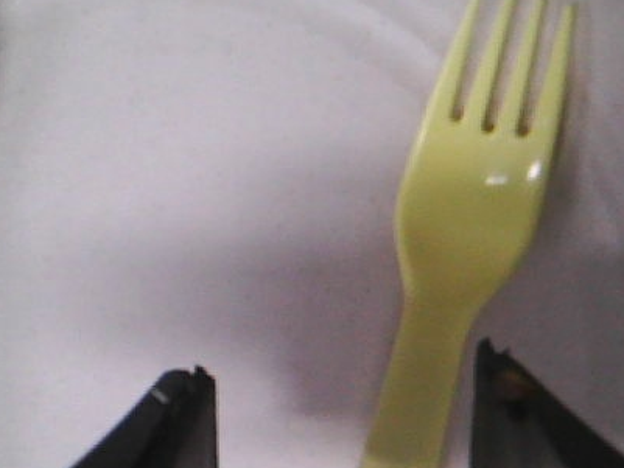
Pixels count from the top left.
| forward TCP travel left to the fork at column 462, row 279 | 3.3 centimeters. |
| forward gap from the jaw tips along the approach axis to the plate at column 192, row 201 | 5.1 centimeters. |
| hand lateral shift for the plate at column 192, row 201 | Left by 3.1 centimeters. |
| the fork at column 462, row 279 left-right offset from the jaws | Right by 2.3 centimeters. |
